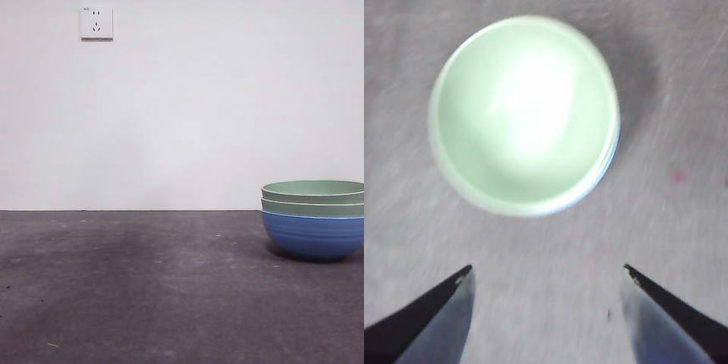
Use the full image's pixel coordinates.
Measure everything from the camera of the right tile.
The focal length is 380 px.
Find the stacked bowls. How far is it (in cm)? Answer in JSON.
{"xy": [526, 115], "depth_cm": 33.3}
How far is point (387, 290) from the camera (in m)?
0.377
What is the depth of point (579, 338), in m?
0.331
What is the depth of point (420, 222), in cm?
37.3
